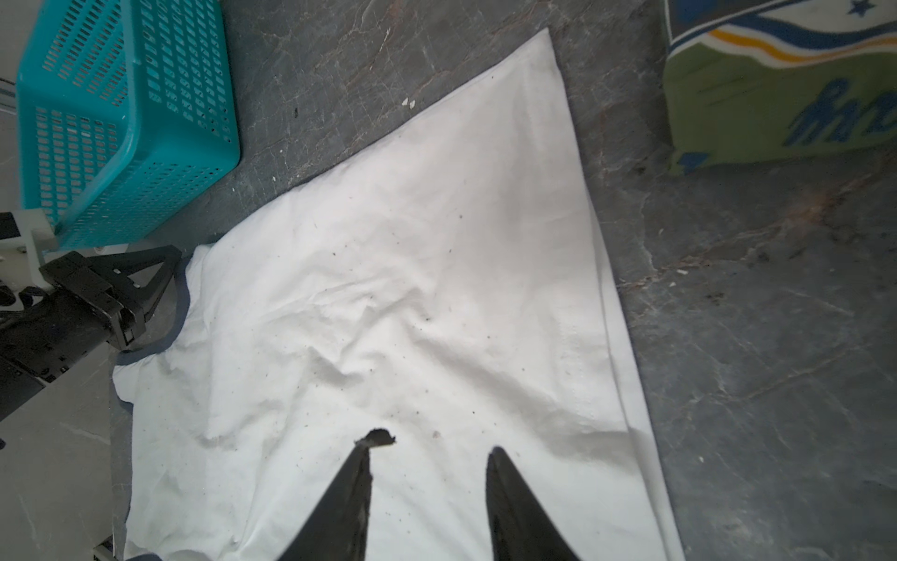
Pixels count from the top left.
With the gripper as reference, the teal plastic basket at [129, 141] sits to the left.
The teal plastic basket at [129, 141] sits 24 cm from the camera.
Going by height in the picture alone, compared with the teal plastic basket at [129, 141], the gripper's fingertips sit lower.
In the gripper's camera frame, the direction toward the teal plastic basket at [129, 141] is up.
